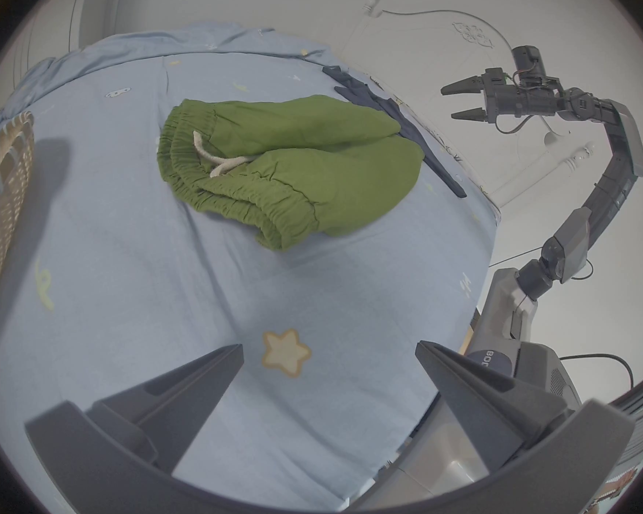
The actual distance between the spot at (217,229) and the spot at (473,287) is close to 39.4 cm.
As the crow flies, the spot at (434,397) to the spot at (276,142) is 31.6 cm.
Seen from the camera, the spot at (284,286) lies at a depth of 15.3 cm.
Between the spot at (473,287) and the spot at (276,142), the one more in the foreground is the spot at (276,142).
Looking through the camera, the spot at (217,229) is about 14.9 cm away.
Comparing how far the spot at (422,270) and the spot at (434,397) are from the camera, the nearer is the spot at (434,397).
